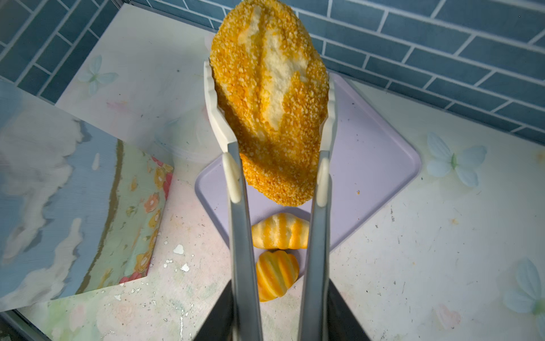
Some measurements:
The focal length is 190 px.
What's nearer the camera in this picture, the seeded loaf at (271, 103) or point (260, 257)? seeded loaf at (271, 103)
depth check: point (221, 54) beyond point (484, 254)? no
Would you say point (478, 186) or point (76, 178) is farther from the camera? point (478, 186)
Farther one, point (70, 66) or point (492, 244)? point (70, 66)
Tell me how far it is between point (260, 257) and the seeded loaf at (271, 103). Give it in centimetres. 26.5
